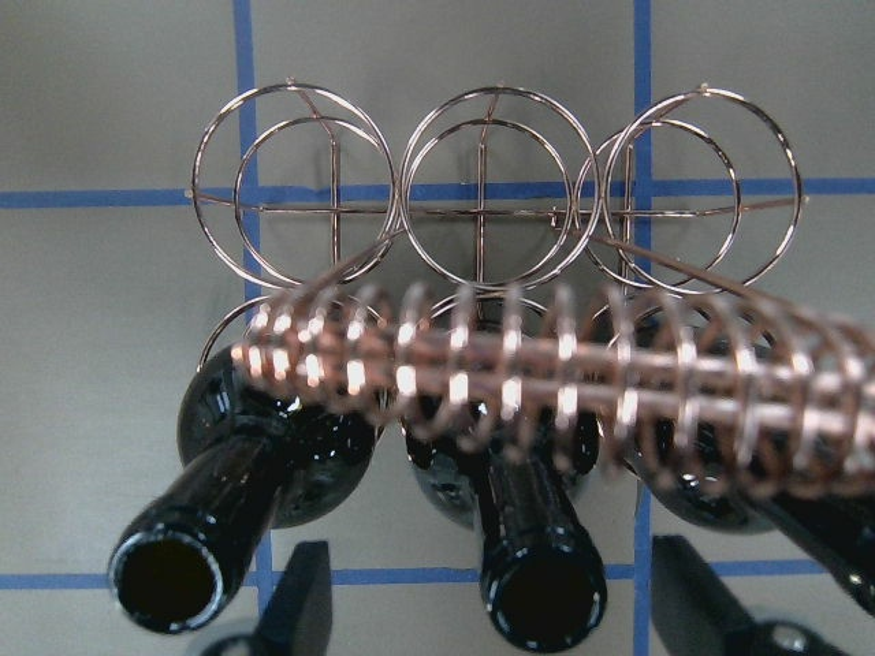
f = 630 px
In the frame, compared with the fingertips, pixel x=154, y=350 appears higher.
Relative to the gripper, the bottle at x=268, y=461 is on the left.
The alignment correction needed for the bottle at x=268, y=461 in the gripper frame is 0.06 meters to the left and 0.02 meters up.
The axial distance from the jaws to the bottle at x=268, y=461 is 0.02 meters.
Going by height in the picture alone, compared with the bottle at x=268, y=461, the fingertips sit lower.
